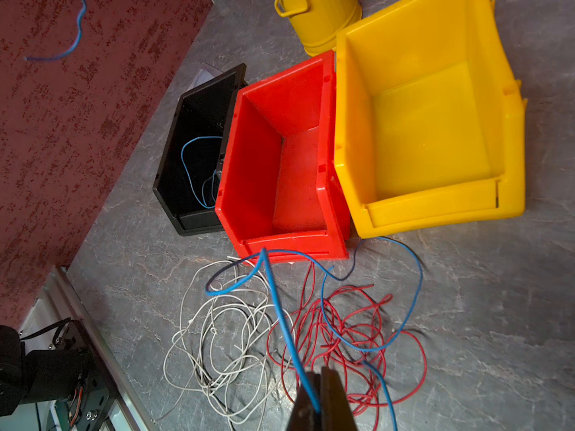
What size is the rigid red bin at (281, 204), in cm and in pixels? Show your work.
Real span ~ 17.1 cm
Edges: (269, 78), (286, 248)
Span in the image = sqrt((286 - 269)**2 + (248 - 78)**2) = 171 px
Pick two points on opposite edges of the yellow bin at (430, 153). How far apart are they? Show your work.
Real span ~ 12.6 cm
Edges: (336, 118), (523, 118)
Span in the image = 523 - 336 = 187 px
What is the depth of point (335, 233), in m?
0.226
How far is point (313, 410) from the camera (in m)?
0.074
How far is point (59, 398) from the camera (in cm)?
38.2
